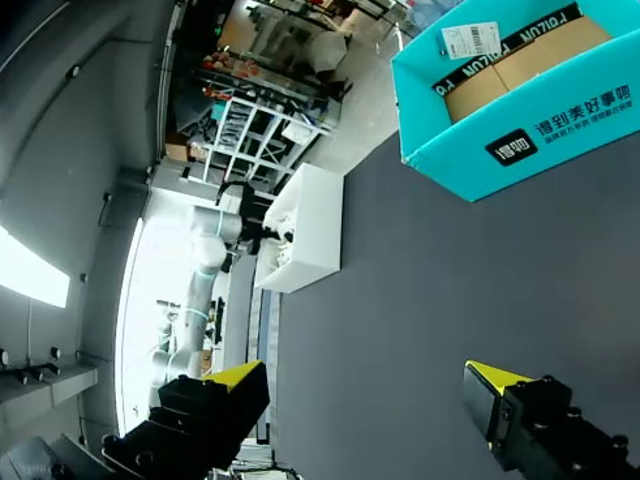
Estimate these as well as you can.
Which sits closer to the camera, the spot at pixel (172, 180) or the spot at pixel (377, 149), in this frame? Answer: The spot at pixel (377, 149).
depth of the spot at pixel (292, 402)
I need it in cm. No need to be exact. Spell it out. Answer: Eighty-three centimetres.
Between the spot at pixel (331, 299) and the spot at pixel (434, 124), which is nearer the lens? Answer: The spot at pixel (434, 124).
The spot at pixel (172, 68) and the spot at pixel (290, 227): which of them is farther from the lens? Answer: The spot at pixel (172, 68).
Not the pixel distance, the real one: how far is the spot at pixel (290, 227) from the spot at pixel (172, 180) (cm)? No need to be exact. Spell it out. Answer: Four hundred fifty-six centimetres.
